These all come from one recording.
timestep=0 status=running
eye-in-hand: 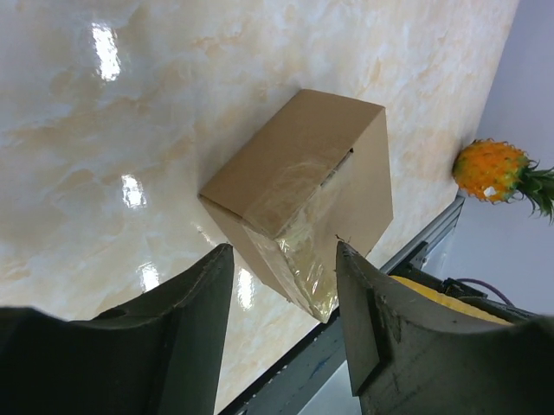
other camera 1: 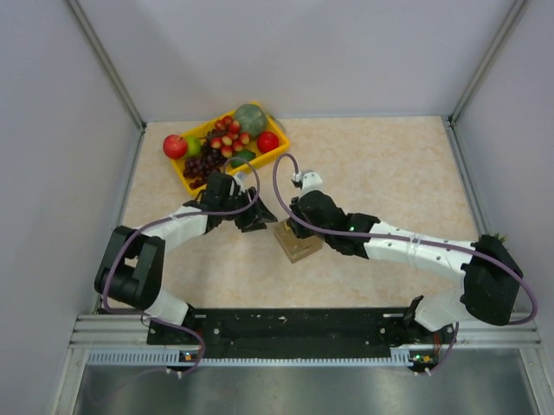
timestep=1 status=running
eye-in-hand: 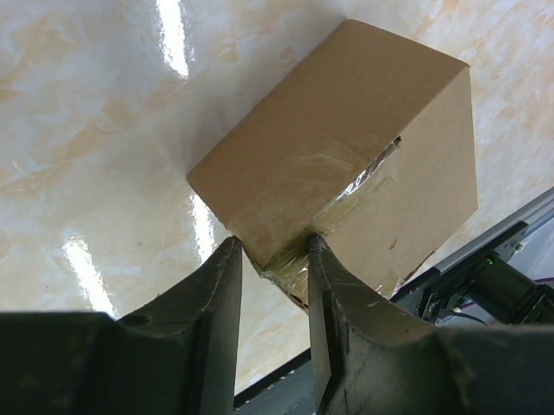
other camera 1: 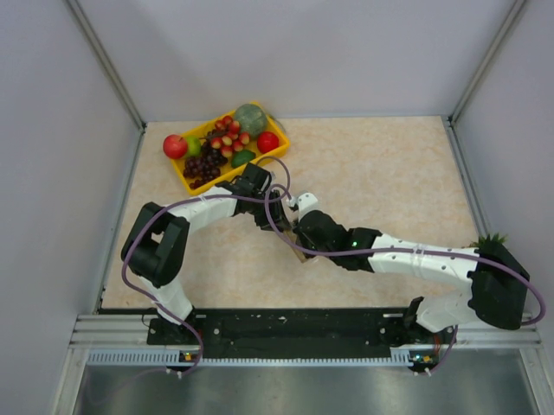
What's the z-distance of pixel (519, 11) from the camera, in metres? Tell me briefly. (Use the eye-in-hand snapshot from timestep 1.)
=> 0.247 m, roughly.
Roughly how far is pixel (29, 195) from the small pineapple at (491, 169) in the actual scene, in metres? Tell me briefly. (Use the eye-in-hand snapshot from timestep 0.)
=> Somewhere around 0.601 m.
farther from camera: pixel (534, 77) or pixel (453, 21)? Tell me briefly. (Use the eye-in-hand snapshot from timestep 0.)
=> My answer is pixel (534, 77).
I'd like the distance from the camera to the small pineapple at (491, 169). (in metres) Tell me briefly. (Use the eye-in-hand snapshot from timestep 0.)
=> Depth: 0.540 m.
